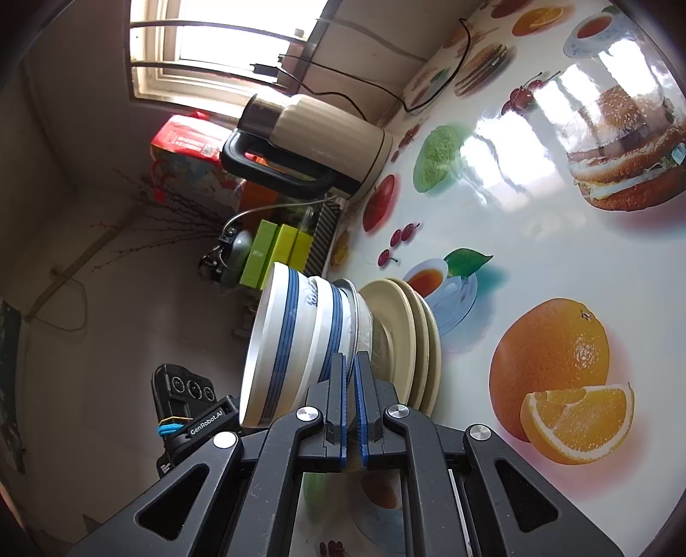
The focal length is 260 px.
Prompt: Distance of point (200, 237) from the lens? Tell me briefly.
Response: Approximately 910 mm.

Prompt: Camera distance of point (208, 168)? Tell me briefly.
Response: 554 mm or so.

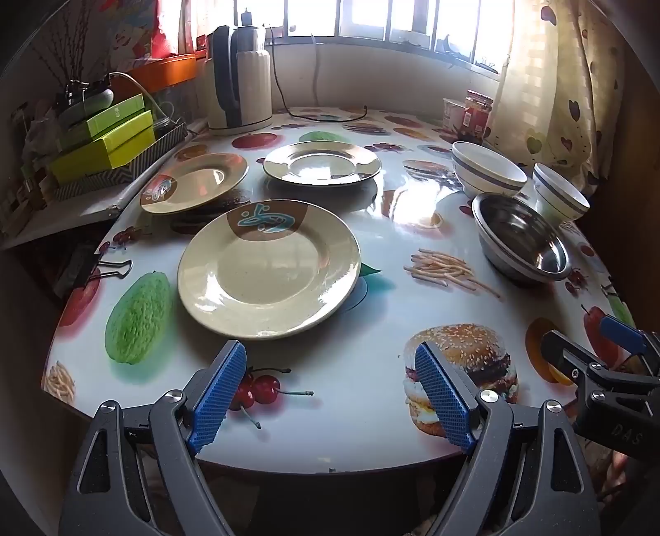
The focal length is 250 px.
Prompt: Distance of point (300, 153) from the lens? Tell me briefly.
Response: Approximately 327 mm.

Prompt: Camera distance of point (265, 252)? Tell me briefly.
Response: 210 mm or so.

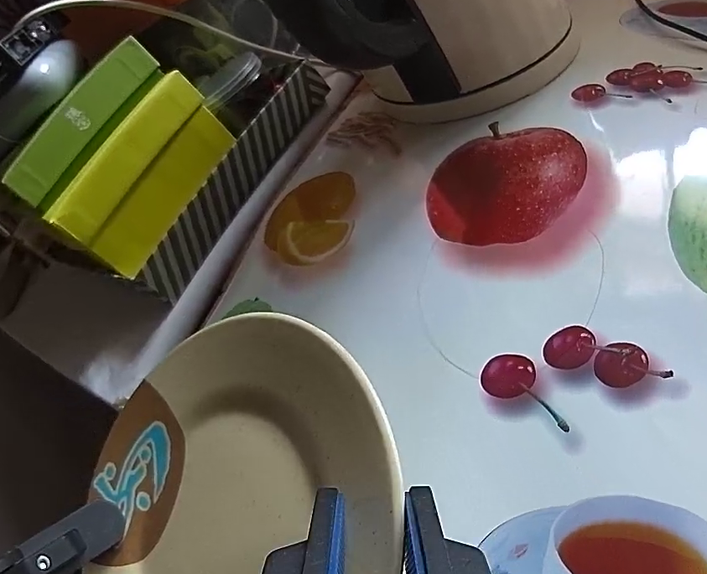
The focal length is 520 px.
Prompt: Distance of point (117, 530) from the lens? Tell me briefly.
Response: Approximately 160 mm.

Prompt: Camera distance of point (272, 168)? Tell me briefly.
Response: 395 mm or so.

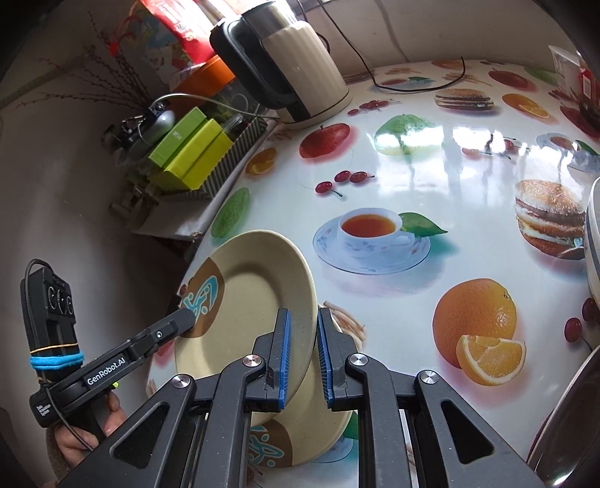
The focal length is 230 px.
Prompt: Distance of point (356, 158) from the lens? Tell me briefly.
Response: Approximately 255 mm.

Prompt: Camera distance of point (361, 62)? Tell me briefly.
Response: 384 mm or so.

